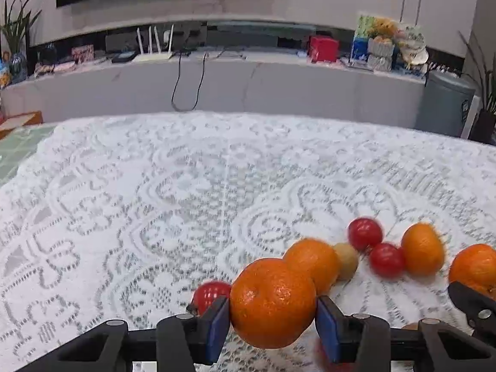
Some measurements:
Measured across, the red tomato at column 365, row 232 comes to 0.031 m.
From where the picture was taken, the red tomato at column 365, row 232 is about 0.265 m away.
